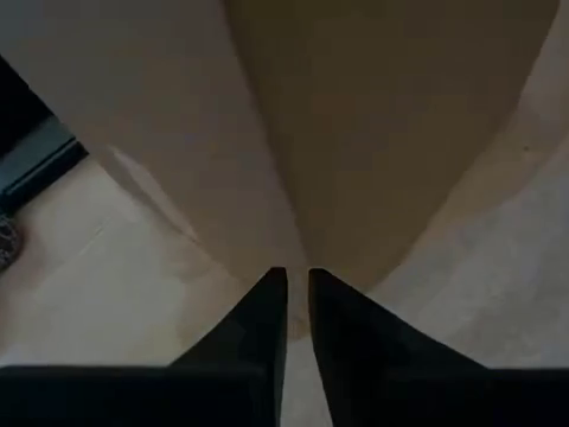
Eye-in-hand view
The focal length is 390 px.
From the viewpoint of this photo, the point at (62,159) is 39 cm away.
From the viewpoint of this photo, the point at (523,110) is 30 cm away.
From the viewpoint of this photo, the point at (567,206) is 25 cm away.
